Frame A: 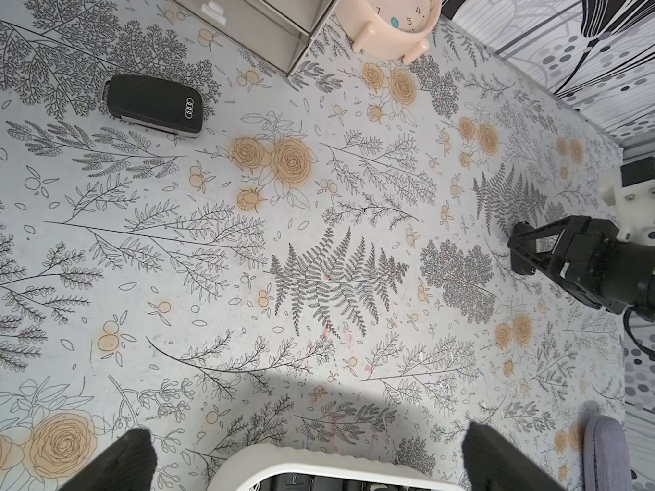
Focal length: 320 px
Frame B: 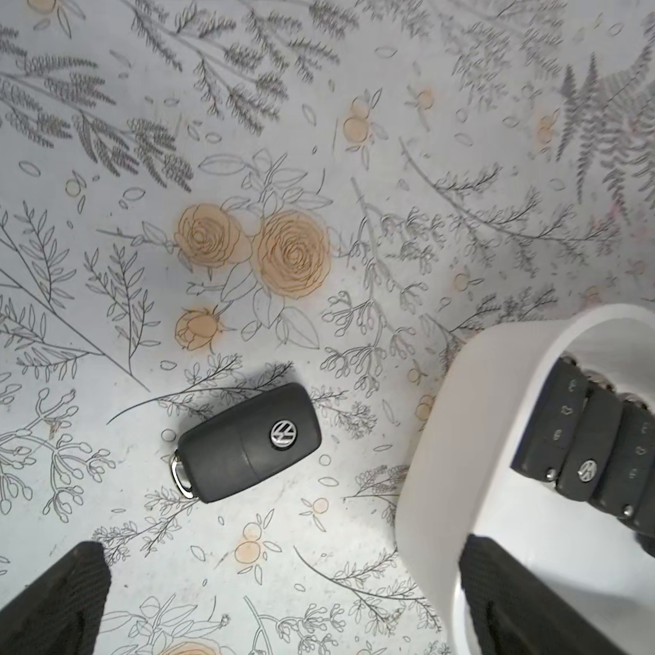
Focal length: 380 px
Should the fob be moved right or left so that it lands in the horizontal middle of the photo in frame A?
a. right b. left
a
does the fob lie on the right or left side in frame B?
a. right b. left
a
